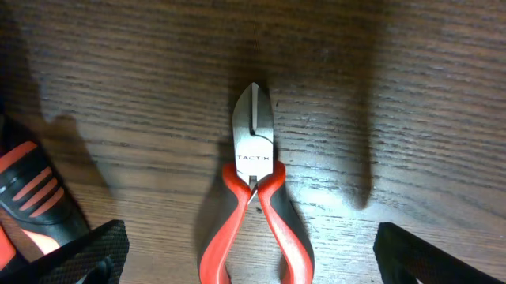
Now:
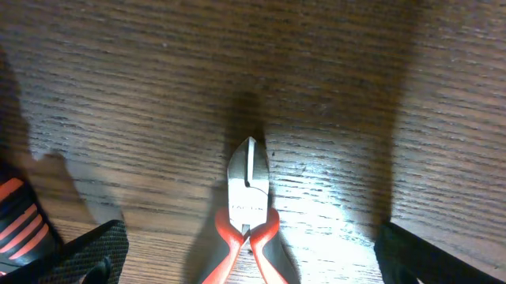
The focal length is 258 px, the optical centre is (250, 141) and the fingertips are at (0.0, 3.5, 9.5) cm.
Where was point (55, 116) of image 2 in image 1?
[63, 75]
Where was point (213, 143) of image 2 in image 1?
[217, 96]
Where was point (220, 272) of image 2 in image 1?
[228, 229]
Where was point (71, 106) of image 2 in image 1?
[78, 63]
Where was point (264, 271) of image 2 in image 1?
[274, 225]
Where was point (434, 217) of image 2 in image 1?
[441, 166]
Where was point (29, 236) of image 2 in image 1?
[46, 197]
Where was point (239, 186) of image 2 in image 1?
[245, 135]
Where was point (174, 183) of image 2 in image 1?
[181, 140]
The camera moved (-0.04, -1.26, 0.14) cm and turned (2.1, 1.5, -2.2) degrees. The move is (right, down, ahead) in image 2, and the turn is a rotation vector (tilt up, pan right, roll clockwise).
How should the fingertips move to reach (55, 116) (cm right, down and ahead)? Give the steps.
Same point in image 1: (63, 75)
Lens distortion: small
Without the rotation = (63, 75) rotated by (-2.1, -1.5, 2.2) degrees = (57, 77)
Parallax in y = 77 - 116 = -39 px
Pixels from centre = 77 - 141 = -64 px
Depth = (focal length * move down - pixels from centre * move ahead) / parallax = (258 * (-1.26) - (-64) * 0.14) / (-39) = (-325.08 - (-8.96)) / (-39) = -316.12 / (-39) = 8.1 cm
Right of the camera = (x - centre x) * depth / focal length = (55 - 250) * 8.1 / 258 = -6.1 cm
Down from the camera = (y - centre y) * depth / focal length = (116 - 141) * 8.1 / 258 = -0.8 cm
From the fingertips = (right, down, depth) - fingertips = (-6.1, -0.8, 8.1) - (0.0, 3.5, 9.5) = (-6.1, -4.3, -1.4) cm
Between the fingers? no
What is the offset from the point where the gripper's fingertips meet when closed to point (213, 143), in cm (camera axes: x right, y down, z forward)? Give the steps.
Same point in image 1: (217, 96)
Lens distortion: small
Without the rotation = (217, 96) rotated by (-2.1, -1.5, 2.2) degrees = (212, 104)
Parallax in y = 104 - 143 = -39 px
Pixels from centre = 104 - 141 = -37 px
Depth = (focal length * move down - pixels from centre * move ahead) / parallax = (258 * (-1.26) - (-37) * 0.14) / (-39) = (-325.08 - (-5.18)) / (-39) = -319.9 / (-39) = 8.2 cm
Right of the camera = (x - centre x) * depth / focal length = (213 - 250) * 8.2 / 258 = -1.2 cm
Down from the camera = (y - centre y) * depth / focal length = (143 - 141) * 8.2 / 258 = 0.1 cm
From the fingertips = (right, down, depth) - fingertips = (-1.2, 0.1, 8.2) - (0.0, 3.5, 9.5) = (-1.2, -3.4, -1.3) cm
Between the fingers? no
